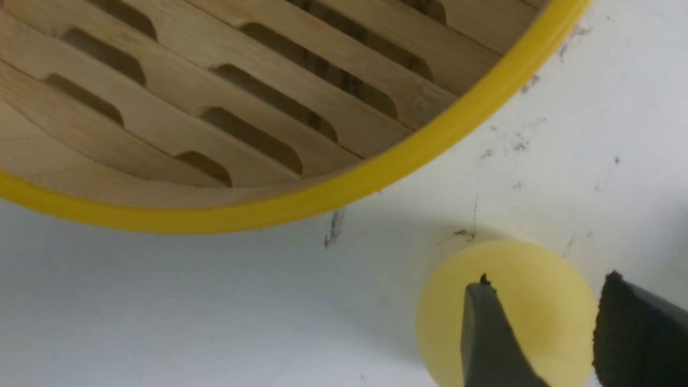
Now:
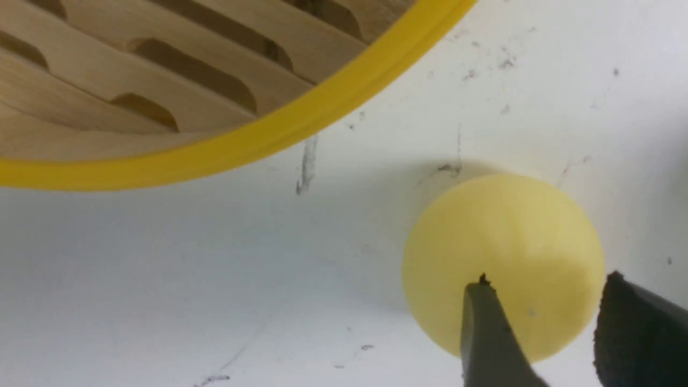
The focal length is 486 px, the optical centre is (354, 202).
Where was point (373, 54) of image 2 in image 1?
[416, 142]
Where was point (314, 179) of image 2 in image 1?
[341, 235]
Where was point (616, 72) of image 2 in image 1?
[617, 160]
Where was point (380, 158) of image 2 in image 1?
[402, 221]
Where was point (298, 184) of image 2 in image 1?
[326, 238]
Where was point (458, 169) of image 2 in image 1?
[473, 234]
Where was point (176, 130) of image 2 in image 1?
[230, 185]
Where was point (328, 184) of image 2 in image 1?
[353, 240]
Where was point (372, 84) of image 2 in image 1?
[413, 165]
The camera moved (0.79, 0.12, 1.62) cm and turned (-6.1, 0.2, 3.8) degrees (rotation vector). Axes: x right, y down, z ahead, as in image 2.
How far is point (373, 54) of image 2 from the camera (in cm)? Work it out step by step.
Match in image 1: (416, 142)
Lens distortion: small
Without the rotation = (416, 142) rotated by (6.1, -0.2, -3.8) degrees = (410, 85)
Parallax in x = 410 - 373 = 37 px
Pixels from centre = 410 - 354 = 56 px
Depth = (focal length * move right - pixels from centre * move ahead) / parallax = (486 * 0.79 - 56 * 1.62) / 37 = (383.94 - 90.72) / 37 = 293.22 / 37 = 7.9 cm
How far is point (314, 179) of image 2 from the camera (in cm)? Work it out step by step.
Match in image 1: (341, 235)
Lens distortion: small
Without the rotation = (341, 235) rotated by (6.1, -0.2, -3.8) degrees = (340, 184)
Parallax in x = 340 - 314 = 26 px
Pixels from centre = 340 - 354 = -14 px
Depth = (focal length * move right - pixels from centre * move ahead) / parallax = (486 * 0.79 - (-14) * 1.62) / 26 = (383.94 - (-22.68)) / 26 = 406.62 / 26 = 15.6 cm
